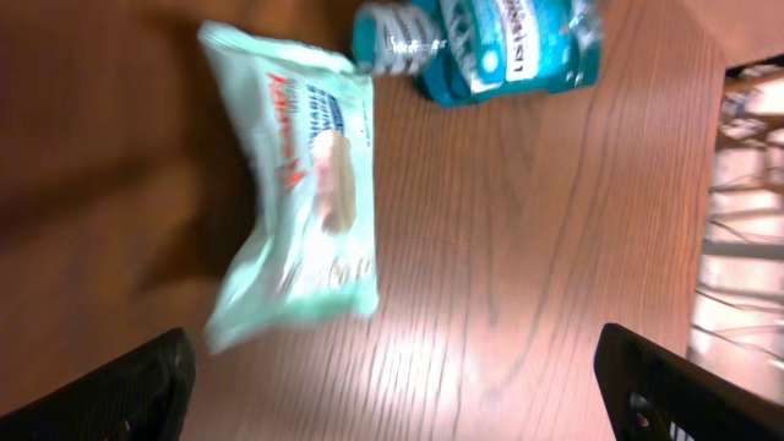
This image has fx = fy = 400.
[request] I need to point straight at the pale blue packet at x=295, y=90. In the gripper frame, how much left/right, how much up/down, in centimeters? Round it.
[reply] Move the gripper 4 centimeters left and 5 centimeters up.
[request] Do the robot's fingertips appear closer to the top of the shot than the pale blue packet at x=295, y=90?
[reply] No.
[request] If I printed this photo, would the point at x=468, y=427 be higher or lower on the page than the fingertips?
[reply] In the photo, the point at x=468, y=427 appears lower than the fingertips.
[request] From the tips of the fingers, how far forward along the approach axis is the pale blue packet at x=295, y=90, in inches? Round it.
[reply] It's 3 inches.
